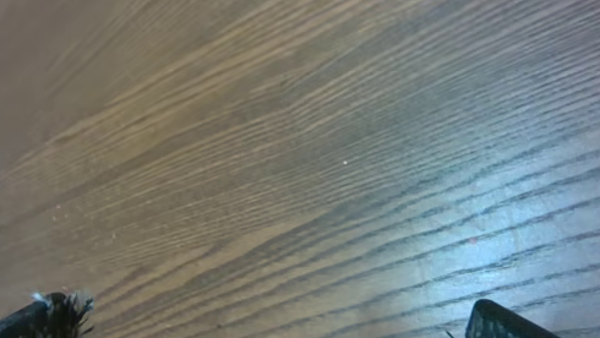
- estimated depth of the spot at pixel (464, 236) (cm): 17
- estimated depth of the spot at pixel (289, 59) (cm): 26
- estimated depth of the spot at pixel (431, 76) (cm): 20
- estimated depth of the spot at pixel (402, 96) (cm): 21
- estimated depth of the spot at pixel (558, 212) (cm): 16
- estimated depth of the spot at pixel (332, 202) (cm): 21
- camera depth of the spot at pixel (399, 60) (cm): 21
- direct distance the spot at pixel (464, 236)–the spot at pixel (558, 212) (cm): 4
